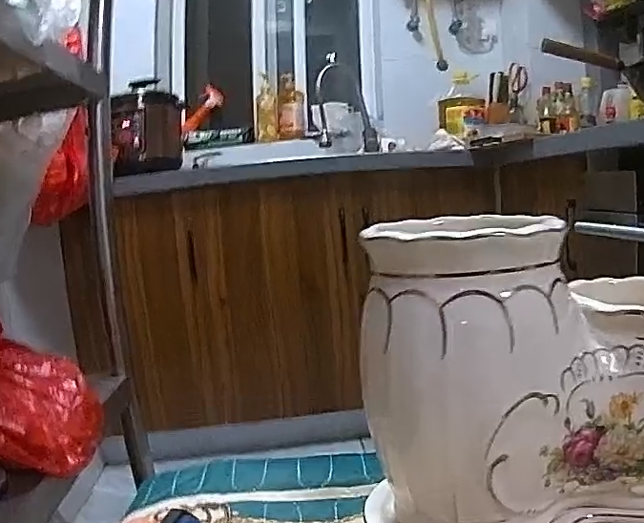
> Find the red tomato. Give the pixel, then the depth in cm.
Red tomato not visible
> The surface at (562, 21) is how far from the camera (cm)? Just the number.
184
> Find a white ceramic two-cup utensil holder and give the pixel.
(522, 397)
